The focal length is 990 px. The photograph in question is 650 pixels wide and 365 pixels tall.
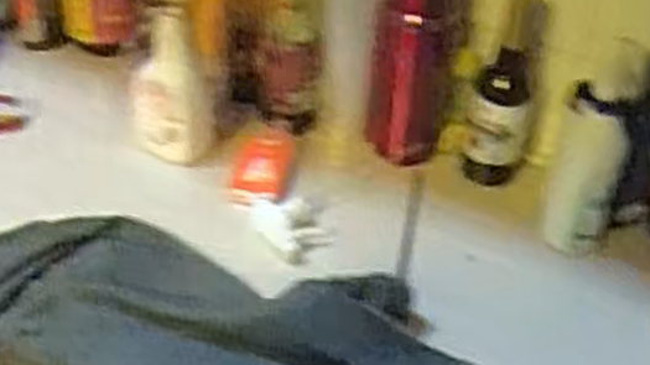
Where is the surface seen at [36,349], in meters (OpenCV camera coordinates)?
(-0.260, 0.151, 0.905)

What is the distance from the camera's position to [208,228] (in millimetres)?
1113

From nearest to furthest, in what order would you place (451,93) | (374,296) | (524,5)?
(374,296) < (524,5) < (451,93)

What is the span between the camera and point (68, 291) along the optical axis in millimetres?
945

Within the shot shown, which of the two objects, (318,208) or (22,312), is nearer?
(22,312)

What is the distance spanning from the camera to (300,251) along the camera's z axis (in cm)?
102.6

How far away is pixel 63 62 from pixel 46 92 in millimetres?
43

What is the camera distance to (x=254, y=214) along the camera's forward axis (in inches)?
42.17

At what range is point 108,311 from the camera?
0.94 meters

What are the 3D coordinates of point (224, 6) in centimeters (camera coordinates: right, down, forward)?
(-12.1, -21.3, 121.8)

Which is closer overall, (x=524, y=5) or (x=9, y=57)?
(x=524, y=5)

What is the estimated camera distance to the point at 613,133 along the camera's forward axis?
1.00 meters

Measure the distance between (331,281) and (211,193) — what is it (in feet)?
0.79

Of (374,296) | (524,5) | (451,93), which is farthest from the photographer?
(451,93)

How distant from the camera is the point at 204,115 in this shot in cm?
109.5

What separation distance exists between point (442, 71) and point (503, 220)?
0.636ft

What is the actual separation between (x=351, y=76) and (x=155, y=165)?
273 mm

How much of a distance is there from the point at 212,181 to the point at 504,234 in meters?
0.33

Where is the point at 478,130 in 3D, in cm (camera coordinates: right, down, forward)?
(17.0, -5.8, 109.4)

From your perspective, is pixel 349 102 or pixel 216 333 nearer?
pixel 216 333

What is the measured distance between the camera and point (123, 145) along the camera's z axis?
117.3 cm

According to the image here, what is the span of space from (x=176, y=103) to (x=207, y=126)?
0.04 m

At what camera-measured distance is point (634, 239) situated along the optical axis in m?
1.08
